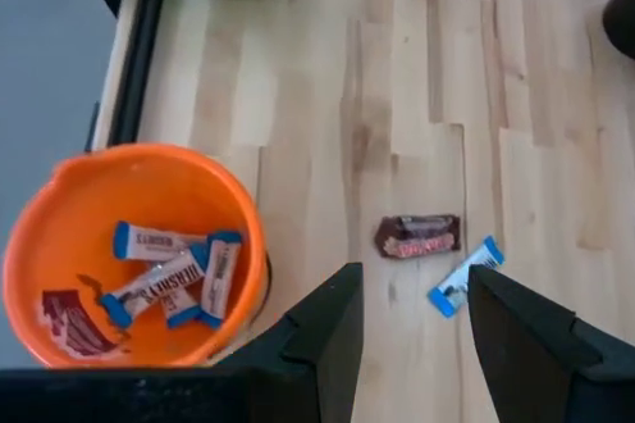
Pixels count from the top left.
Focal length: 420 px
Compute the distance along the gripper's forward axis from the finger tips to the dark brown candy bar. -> I'd say 12 inches.
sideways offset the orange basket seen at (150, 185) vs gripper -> Close to 8 inches left.
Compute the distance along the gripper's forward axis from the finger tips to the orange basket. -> 9 inches from the fingertips.
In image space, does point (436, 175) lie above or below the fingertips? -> In the photo, point (436, 175) is above the fingertips.
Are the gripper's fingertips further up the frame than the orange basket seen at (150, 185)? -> No.
